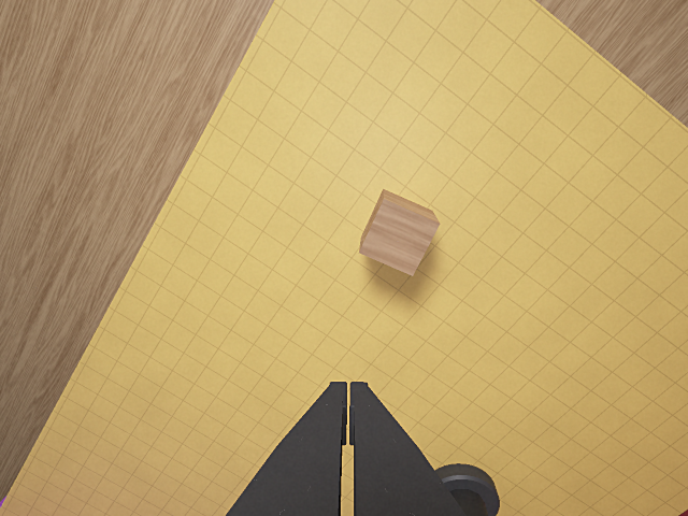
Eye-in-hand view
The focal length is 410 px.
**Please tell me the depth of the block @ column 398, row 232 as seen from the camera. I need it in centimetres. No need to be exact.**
Approx. 35 centimetres.

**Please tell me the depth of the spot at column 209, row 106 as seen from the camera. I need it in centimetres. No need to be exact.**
Approx. 122 centimetres.

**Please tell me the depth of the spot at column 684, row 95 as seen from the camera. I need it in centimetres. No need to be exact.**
Approx. 111 centimetres.

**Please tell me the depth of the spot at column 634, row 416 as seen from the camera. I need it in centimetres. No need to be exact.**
Approx. 45 centimetres.

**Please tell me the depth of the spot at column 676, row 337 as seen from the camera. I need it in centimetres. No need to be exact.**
Approx. 42 centimetres.

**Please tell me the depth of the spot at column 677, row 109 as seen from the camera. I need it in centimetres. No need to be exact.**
Approx. 112 centimetres.

